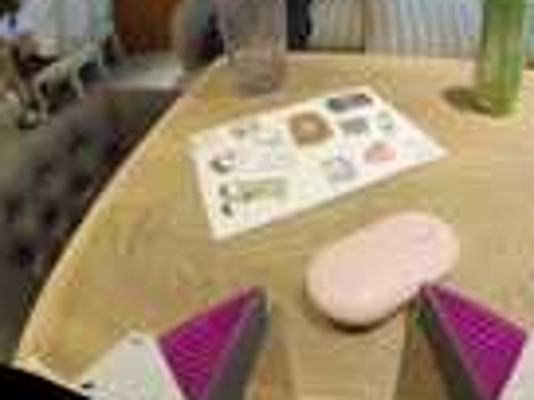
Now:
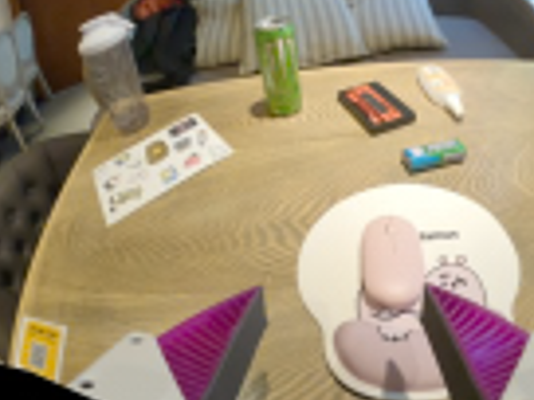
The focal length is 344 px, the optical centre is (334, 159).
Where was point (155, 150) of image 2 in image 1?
[305, 127]
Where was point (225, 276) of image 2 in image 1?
hidden
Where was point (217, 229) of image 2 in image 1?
[450, 278]
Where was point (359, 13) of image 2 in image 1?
hidden
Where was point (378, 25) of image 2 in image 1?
hidden
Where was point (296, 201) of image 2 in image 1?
out of view
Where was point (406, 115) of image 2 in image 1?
out of view
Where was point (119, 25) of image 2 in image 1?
out of view
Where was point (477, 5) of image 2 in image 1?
out of view
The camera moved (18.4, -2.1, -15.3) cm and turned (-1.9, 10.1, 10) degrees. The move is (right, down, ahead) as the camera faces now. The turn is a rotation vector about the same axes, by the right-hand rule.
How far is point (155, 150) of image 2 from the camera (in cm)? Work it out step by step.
Match in image 1: (305, 127)
Lens distortion: too large to triangulate
Estimated depth: about 49.0 cm
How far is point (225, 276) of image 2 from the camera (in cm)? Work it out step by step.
Match in image 1: hidden, so can't triangulate
Estimated depth: about 32.6 cm
